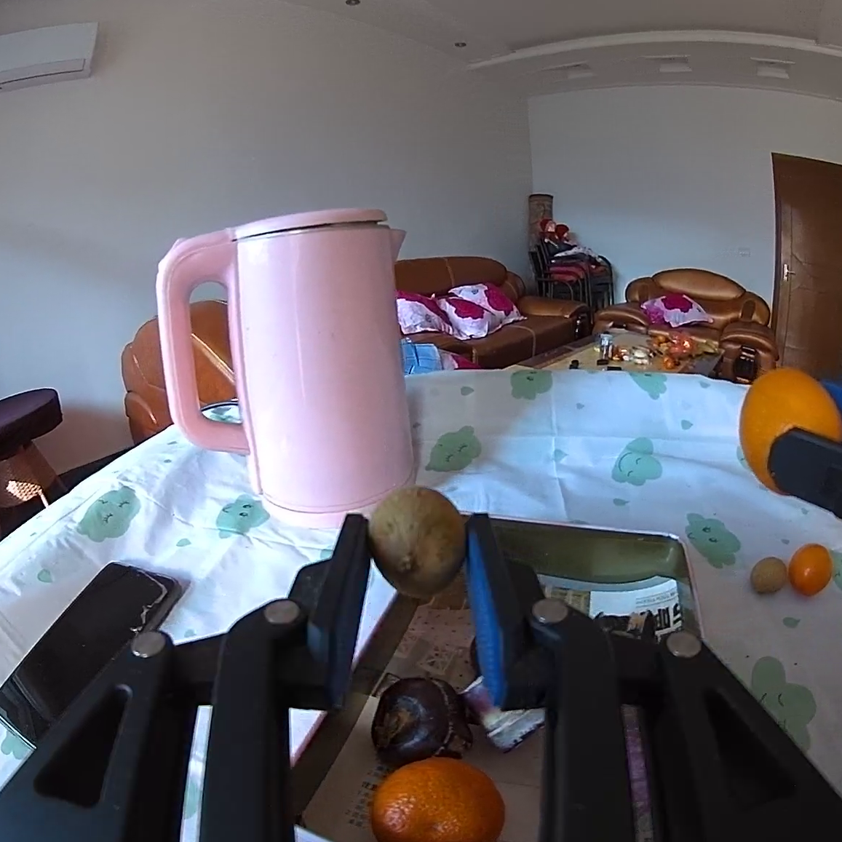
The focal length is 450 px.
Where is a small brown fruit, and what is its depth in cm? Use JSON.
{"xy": [768, 575], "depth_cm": 20.4}
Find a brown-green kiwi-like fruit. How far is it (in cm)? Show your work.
Pixel: (416, 549)
Endpoints: (380, 502), (456, 577)
Size in pixels = sqrt((456 - 380)^2 + (577 - 502)^2) = 107 px
True size: about 2.7 cm
Depth = focal length * true size / size in pixels = 450 * 2.7 / 107 = 11.4 cm
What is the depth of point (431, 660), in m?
0.205
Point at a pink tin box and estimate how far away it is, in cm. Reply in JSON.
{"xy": [604, 558], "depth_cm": 23.7}
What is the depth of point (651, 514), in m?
0.311
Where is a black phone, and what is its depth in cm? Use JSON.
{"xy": [87, 645], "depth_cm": 18.4}
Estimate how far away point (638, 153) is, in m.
3.405
